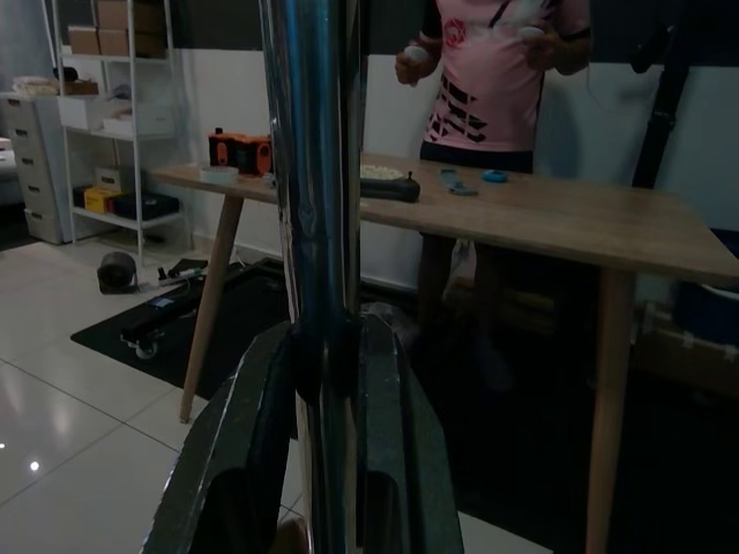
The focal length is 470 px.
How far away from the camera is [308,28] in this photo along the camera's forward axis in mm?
79

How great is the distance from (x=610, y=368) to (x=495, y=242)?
30.0cm

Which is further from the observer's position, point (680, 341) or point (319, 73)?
point (680, 341)

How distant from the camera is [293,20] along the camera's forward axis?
0.265 feet

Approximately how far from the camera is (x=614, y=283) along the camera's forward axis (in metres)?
0.769

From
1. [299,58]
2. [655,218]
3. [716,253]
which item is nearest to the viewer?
[299,58]

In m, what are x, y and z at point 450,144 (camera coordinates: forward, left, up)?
(1.296, -0.226, 0.354)

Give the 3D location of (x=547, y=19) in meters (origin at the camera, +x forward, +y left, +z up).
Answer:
(1.147, -0.440, 0.625)

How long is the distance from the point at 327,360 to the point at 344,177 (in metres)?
0.038

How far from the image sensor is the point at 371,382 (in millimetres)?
75

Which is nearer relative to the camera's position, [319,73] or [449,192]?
[319,73]

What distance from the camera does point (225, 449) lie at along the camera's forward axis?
68 millimetres

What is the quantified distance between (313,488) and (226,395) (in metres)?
0.042

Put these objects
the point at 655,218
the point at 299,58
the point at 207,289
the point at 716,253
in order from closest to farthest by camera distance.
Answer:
the point at 299,58 < the point at 716,253 < the point at 655,218 < the point at 207,289

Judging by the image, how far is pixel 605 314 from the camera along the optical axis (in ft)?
2.578

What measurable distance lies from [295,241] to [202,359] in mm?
1196

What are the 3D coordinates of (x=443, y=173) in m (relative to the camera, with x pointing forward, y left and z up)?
(1.045, -0.167, 0.221)

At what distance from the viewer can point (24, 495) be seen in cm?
102.0

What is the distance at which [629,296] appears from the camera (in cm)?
76.7

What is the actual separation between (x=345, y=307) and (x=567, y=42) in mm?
1327

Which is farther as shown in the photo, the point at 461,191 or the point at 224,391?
the point at 461,191

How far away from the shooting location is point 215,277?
1115 mm

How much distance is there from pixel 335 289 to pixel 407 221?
0.708m
